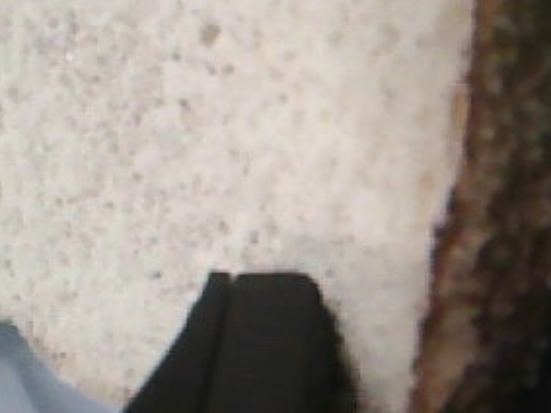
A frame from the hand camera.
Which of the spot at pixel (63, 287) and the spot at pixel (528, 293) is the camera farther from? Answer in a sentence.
I think the spot at pixel (63, 287).
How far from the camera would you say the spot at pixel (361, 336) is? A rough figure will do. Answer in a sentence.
It's about 0.10 m away.
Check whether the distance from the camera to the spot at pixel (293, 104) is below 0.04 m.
No.
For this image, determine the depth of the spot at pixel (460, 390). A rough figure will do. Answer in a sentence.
It's about 0.09 m away.
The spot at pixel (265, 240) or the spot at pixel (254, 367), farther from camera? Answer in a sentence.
The spot at pixel (265, 240) is farther.
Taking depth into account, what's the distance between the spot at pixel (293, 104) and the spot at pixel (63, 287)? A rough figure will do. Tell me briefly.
Approximately 0.07 m.
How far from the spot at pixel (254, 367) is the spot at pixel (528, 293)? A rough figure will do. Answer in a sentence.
I'd say 0.03 m.
